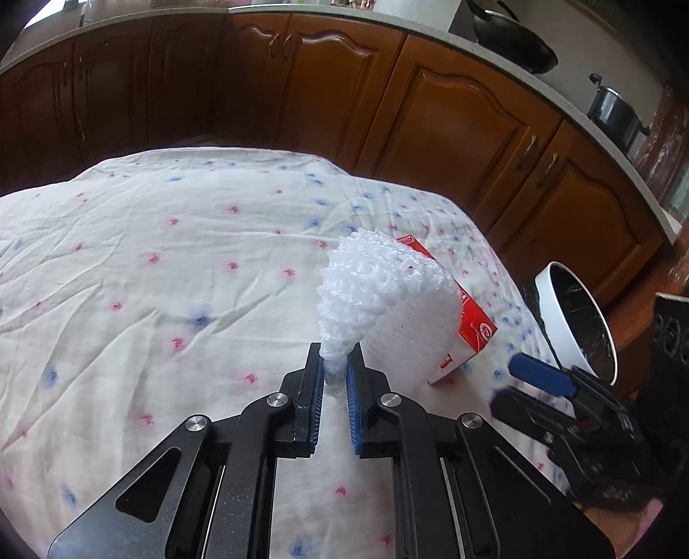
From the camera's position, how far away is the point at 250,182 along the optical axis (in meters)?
0.231

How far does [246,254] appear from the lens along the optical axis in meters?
0.178

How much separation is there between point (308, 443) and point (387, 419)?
0.080ft

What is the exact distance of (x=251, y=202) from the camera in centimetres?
21.2

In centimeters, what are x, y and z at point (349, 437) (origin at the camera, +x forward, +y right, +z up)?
(12.1, 0.9, -8.0)

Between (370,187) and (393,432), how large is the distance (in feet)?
0.863

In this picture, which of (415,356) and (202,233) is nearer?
(415,356)

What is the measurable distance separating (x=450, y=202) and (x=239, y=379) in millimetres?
337

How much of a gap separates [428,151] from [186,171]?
2.095 feet

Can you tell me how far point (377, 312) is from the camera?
94 mm

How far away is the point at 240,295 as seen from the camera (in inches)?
6.21

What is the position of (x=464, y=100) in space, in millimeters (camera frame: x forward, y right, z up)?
(492, 337, 462)

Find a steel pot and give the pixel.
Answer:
[616, 112]

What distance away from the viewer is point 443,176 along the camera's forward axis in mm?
653

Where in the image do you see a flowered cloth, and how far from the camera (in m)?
(172, 266), 0.154 m

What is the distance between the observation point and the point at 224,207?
200mm

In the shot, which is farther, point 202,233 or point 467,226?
point 467,226

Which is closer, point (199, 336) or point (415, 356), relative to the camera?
point (415, 356)

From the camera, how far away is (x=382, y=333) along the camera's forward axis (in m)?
0.102
